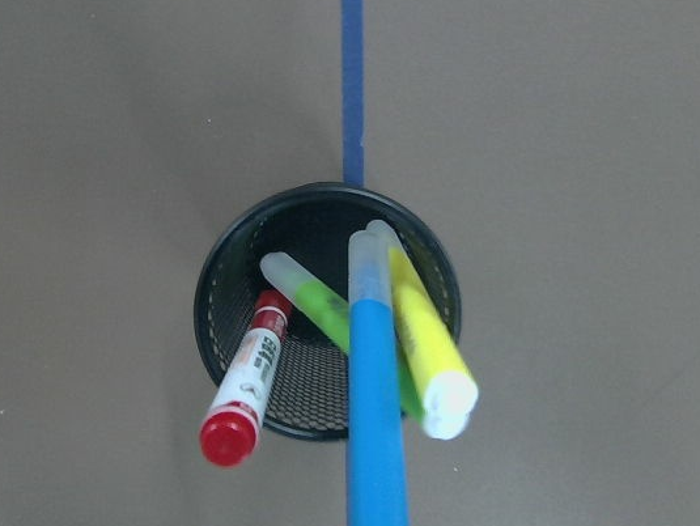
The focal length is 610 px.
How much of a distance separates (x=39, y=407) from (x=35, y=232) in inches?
3.52

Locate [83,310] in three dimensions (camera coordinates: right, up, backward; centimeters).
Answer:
(-13.1, -2.3, -29.5)

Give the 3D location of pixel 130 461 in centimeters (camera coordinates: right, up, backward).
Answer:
(-11.3, -10.2, -31.1)

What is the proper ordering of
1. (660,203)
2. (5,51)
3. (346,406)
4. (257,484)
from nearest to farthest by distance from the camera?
(346,406)
(5,51)
(660,203)
(257,484)

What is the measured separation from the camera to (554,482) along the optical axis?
32.1 cm

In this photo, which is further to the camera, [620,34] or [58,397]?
[58,397]

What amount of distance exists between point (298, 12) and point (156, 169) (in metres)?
0.098

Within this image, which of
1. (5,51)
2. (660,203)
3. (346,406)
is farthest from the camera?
(660,203)

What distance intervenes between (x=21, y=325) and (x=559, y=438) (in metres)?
0.277

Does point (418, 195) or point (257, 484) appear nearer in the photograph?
point (418, 195)

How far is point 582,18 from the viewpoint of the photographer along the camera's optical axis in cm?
27.7

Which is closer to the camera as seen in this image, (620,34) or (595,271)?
(620,34)

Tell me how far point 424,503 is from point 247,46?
24.5cm

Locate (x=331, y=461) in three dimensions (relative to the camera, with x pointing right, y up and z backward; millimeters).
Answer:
(-10, -102, -315)

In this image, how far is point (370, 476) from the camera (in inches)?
5.55

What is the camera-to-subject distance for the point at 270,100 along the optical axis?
280mm

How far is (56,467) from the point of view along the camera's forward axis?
0.310 meters

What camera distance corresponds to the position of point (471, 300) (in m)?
0.301

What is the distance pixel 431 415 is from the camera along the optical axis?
16.0 centimetres

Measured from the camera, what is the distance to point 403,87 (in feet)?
0.920

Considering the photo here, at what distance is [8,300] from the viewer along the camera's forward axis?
0.293m

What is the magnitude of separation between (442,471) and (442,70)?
20.1 cm
